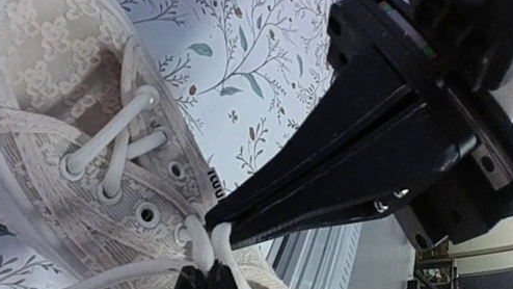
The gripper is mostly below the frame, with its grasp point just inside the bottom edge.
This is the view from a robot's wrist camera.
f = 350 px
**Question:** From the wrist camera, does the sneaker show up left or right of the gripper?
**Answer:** left

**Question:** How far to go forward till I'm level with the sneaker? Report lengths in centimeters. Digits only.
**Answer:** 3

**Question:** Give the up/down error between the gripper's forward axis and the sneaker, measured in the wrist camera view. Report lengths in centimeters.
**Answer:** up: 3

